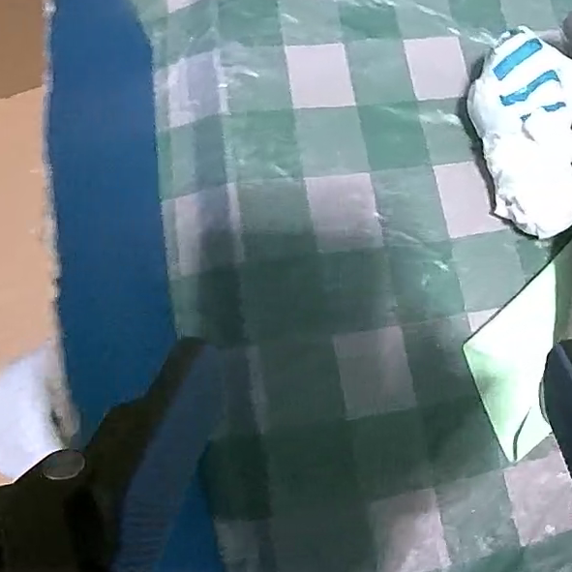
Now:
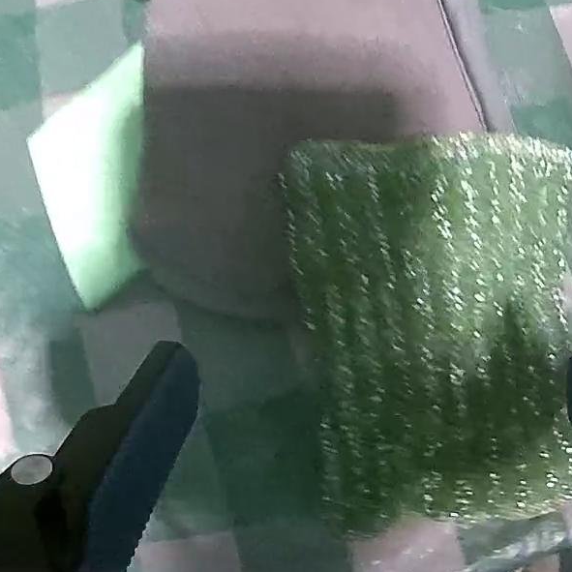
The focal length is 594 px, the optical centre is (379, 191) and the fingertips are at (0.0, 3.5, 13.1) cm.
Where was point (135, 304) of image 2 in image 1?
[541, 456]
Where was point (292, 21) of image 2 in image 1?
out of view
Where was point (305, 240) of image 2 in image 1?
out of view
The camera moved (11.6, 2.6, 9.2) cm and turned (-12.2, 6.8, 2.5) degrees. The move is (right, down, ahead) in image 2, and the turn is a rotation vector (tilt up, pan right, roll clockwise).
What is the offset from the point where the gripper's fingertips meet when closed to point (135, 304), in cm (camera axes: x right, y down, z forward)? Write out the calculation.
Match in image 1: (541, 456)
Lens distortion: too large to triangulate
Depth ≈ 16.0 cm
Right of the camera ≈ -7.1 cm
Down from the camera ≈ 3.3 cm
From the fingertips = (right, down, depth) - fingertips = (-7.1, 3.3, 16.0) - (0.0, 3.5, 13.1) = (-7.1, -0.2, 2.9) cm
Between the fingers? no
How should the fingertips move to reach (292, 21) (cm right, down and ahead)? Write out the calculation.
Match in image 1: out of view, so can't triangulate
Depth ≈ 15.0 cm
Right of the camera = (x - centre x) · depth / focal length = (292 - 379) · 15.0 / 594 = -2.2 cm
Down from the camera = (y - centre y) · depth / focal length = (21 - 191) · 15.0 / 594 = -4.3 cm
From the fingertips = (right, down, depth) - fingertips = (-2.2, -4.3, 15.0) - (0.0, 3.5, 13.1) = (-2.2, -7.8, 1.9) cm
Between the fingers? no
